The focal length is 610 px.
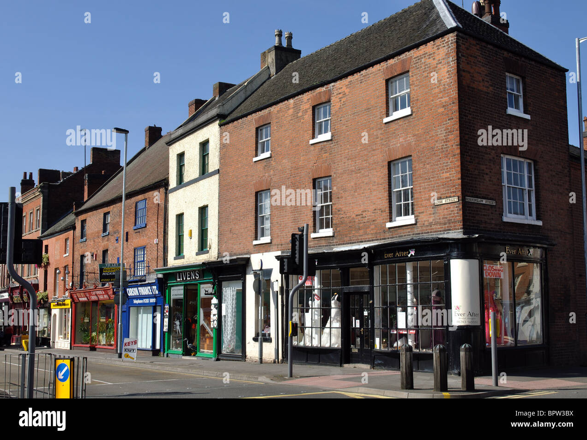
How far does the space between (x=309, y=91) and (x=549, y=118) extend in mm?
7784

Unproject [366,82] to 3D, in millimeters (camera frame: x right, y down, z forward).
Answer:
(2252, -4274, 18944)

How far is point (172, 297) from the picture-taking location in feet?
91.9

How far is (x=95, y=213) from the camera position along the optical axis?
36.8 metres

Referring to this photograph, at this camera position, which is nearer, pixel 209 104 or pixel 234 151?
pixel 234 151

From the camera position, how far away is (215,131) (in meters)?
25.6

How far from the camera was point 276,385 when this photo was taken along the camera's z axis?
588 inches

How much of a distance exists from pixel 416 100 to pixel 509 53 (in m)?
3.31

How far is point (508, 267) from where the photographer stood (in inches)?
664

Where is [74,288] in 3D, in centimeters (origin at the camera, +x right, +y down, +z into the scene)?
(-1379, 431, 3850)

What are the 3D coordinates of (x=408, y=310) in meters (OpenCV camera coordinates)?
(3.21, 2.52, 17.03)

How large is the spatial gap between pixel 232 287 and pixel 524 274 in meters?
11.2

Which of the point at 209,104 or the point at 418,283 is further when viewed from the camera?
the point at 209,104

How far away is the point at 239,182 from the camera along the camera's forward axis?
78.1 feet

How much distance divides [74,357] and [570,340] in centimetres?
1455

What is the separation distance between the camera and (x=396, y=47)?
18425 mm

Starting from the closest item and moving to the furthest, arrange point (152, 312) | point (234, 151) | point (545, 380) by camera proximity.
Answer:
point (545, 380)
point (234, 151)
point (152, 312)

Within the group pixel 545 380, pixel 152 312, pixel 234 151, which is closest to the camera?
pixel 545 380

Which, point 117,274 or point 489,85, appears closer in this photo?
point 489,85

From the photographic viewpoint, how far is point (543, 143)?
1858 centimetres

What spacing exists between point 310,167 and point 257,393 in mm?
9386

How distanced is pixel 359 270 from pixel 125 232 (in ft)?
58.7

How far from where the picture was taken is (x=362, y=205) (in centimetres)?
1865
